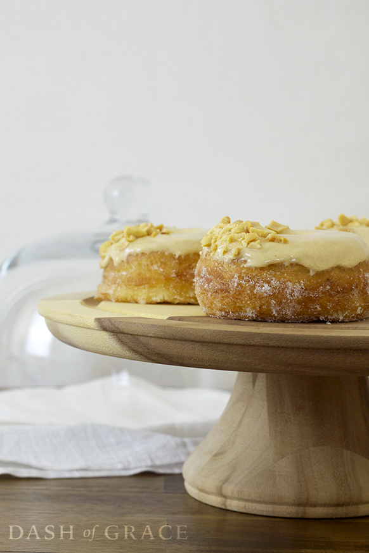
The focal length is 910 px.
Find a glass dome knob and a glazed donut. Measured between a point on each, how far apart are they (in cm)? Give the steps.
Glass dome knob: pixel (129, 199), depth ~ 68.2 cm
Glazed donut: pixel (149, 265), depth ~ 52.8 cm
Gap across the image ~ 5.5 cm
Depth gap = 68.2 - 52.8 = 15.4 cm
Distance = sqrt(gap across the image**2 + depth gap**2) = sqrt(5.5**2 + 15.4**2) = 16.4 cm
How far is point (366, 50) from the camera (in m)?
0.90
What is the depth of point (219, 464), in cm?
52.6
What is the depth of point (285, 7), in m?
0.92
